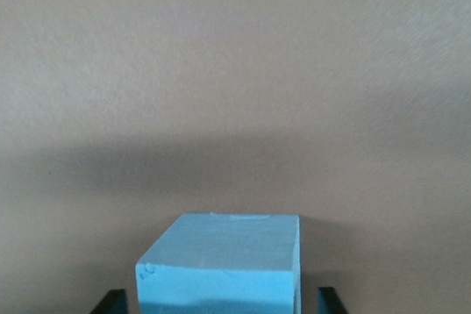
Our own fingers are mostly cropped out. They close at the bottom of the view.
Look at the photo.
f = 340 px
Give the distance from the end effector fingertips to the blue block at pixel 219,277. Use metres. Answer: 0.048 m
